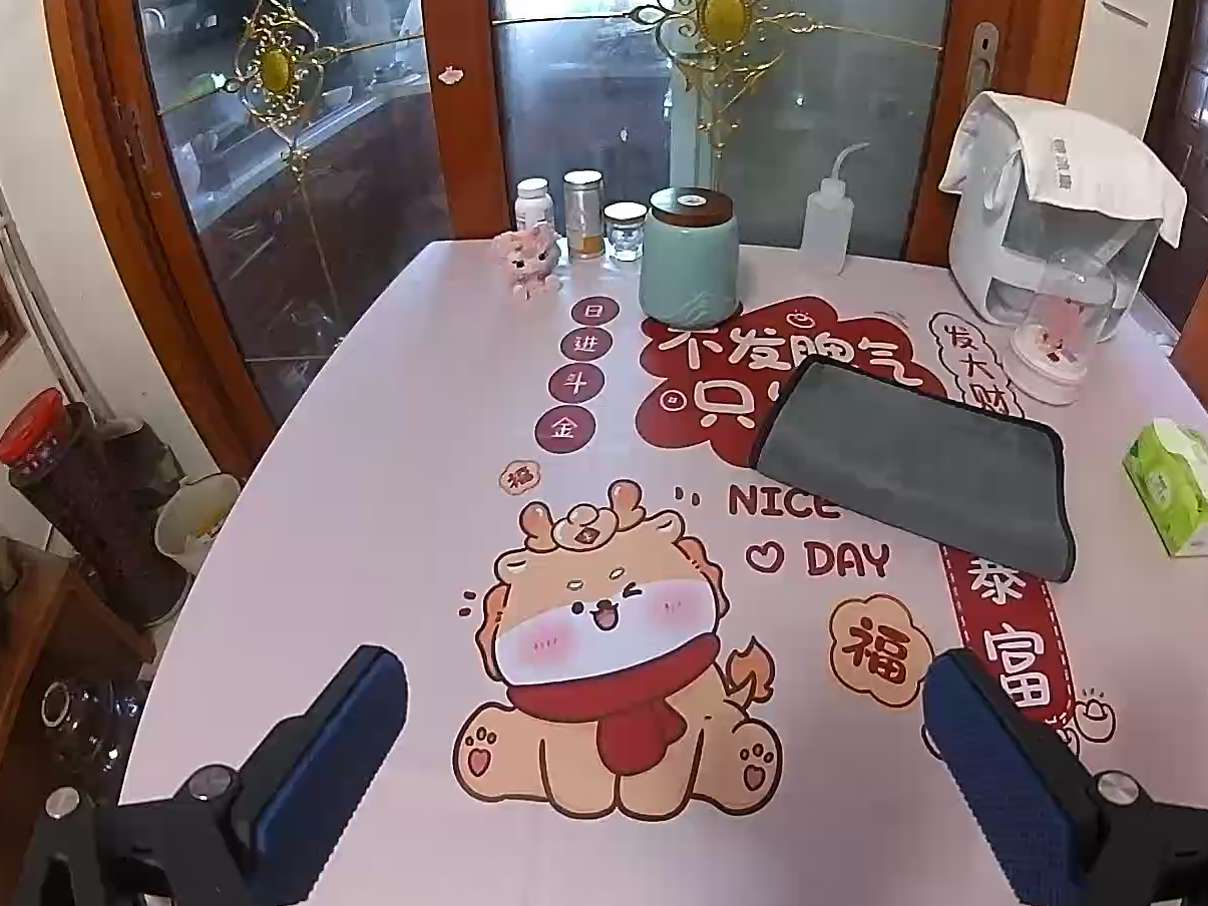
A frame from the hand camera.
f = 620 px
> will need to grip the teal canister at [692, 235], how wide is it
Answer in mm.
~102 millimeters
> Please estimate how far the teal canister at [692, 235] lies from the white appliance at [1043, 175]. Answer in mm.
~411 millimeters
